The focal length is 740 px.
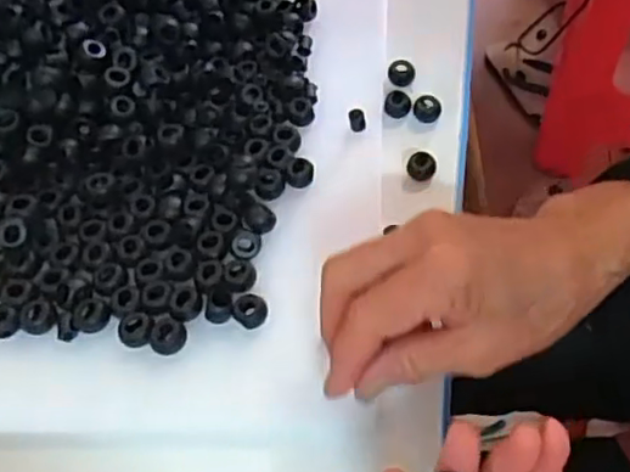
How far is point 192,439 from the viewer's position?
15.15 inches

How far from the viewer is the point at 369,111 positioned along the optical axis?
467 mm

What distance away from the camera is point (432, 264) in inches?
12.07

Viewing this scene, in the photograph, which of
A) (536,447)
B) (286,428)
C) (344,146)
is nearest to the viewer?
(536,447)

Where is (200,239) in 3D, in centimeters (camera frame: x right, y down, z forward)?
(-6.0, 0.0, 42.1)

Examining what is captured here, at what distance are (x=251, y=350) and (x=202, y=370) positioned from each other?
0.026 m

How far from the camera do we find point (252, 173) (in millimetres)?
425

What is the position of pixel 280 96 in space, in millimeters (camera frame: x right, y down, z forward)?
(-20, -88, 467)

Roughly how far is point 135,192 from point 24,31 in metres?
0.118

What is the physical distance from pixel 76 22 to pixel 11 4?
35mm

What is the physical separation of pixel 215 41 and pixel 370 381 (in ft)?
0.854

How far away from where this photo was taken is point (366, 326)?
32.0 centimetres

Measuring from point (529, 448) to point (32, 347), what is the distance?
0.847 feet

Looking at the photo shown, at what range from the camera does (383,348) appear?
12.95 inches

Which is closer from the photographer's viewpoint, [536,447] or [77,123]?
[536,447]

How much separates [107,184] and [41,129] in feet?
0.177

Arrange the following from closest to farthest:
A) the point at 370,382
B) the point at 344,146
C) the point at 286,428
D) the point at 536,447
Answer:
the point at 536,447
the point at 370,382
the point at 286,428
the point at 344,146

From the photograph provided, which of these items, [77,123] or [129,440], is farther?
[77,123]

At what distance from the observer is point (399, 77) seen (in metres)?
0.480

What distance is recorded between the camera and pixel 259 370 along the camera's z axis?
39.3cm

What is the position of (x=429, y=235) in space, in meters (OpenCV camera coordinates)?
(0.051, -0.001, 0.318)

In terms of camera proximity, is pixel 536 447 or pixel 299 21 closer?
pixel 536 447

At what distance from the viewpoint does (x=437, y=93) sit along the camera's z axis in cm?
47.5
